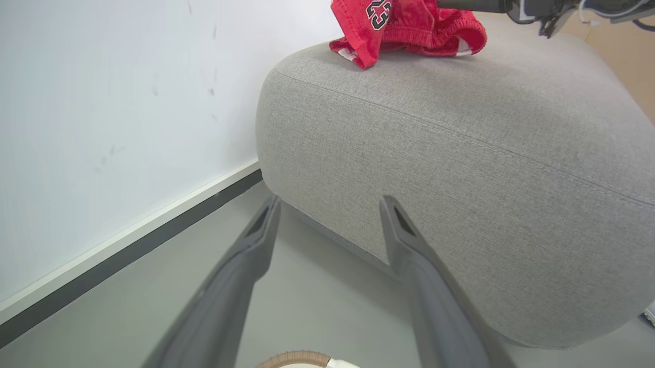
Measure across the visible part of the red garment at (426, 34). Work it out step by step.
Actual span ≈ 18.6 cm
Endpoints: (344, 34), (485, 34)
Span in pixels = 485 - 344 = 141 px
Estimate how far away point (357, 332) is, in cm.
40.6
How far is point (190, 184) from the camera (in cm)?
49.7
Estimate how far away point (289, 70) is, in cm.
35.9
